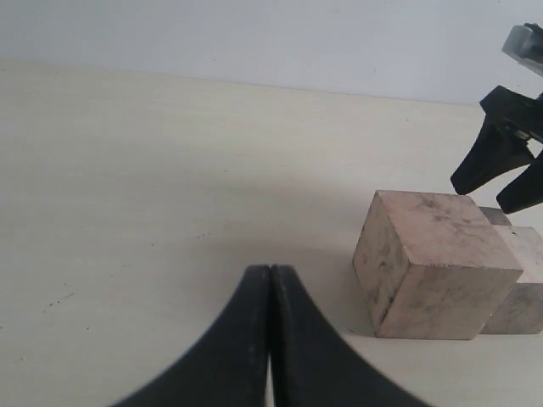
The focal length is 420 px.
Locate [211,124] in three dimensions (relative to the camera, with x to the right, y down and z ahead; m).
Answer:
(-0.077, -0.080, 0.553)

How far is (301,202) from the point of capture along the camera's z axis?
0.437 metres

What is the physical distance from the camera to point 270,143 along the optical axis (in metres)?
0.529

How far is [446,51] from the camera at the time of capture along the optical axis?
2.089 ft

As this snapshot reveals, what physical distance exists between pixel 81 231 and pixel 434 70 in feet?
1.826

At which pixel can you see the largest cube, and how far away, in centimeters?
(433,259), 26.7 centimeters

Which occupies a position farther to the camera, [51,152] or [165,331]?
[51,152]

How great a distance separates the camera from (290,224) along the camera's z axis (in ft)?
1.333

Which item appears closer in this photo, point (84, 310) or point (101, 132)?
point (84, 310)

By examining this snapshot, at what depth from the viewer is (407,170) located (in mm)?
510

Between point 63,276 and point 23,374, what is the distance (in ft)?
0.263

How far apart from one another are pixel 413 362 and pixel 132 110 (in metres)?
0.447

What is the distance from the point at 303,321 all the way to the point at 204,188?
1.186 feet

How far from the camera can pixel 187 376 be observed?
0.065 metres

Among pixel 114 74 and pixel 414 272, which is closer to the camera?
pixel 414 272

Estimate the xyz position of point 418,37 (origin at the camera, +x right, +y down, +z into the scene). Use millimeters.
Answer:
(221, -218, 624)

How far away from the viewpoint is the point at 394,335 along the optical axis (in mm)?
310

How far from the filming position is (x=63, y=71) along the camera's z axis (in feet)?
2.083
